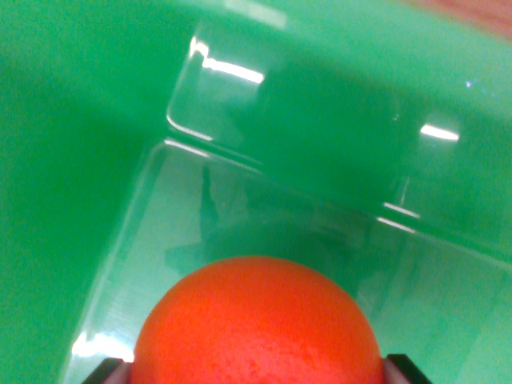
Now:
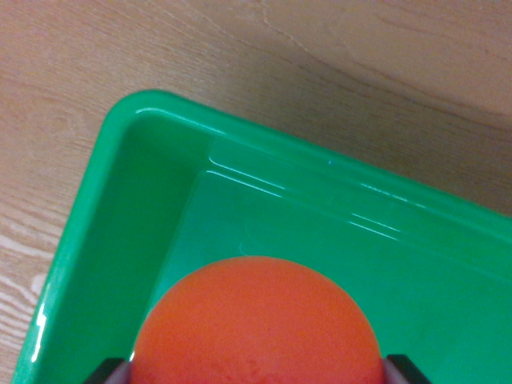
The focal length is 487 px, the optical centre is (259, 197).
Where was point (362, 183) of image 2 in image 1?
out of view
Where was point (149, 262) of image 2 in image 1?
[47, 310]
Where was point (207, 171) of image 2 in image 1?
[166, 143]
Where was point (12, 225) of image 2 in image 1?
out of view
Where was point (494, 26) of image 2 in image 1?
out of view
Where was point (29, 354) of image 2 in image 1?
out of view
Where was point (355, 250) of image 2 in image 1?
[431, 284]
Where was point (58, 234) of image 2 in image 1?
out of view
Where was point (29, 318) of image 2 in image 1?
out of view
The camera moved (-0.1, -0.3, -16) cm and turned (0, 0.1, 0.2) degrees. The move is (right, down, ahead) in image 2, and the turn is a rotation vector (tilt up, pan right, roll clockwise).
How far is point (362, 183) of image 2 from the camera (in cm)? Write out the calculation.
In image 1: out of view, so can't triangulate
Estimated depth ≈ 23.3 cm
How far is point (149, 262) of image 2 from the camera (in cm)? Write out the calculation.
In image 1: (47, 310)
Lens distortion: small
Without the rotation = (47, 310) rotated by (0, -0.1, -0.2) degrees = (46, 311)
Shift in x = 46 − 149 = -103 px
Pixels from centre = 46 − 259 = -213 px
Depth = (focal length × move right − pixels from centre × move ahead) ÷ shift = (487 × (-0.1) − (-213) × (-16)) ÷ (-103) = (-48.7 − 3408) ÷ (-103) = -3456.7 ÷ (-103) = 33.6 cm
